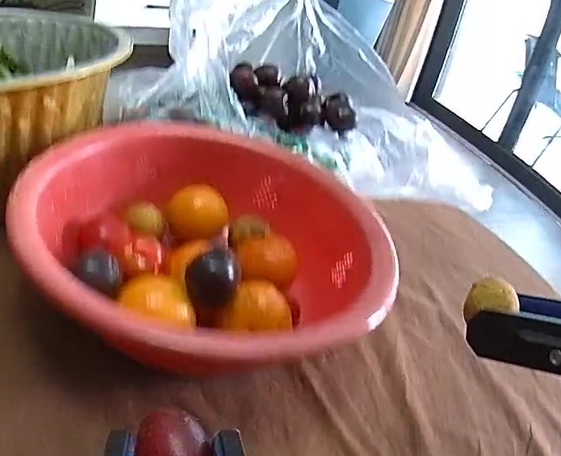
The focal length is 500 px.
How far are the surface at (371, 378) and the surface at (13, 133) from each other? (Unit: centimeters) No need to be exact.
I get 24 cm.
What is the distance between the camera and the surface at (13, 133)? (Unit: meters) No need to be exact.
0.25 m from the camera.
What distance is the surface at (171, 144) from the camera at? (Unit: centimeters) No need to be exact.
The depth is 31 cm.
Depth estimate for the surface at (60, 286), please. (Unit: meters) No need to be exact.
0.17 m or so.
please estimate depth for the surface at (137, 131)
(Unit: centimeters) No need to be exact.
Its depth is about 30 cm.
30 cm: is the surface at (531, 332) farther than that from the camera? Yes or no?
No
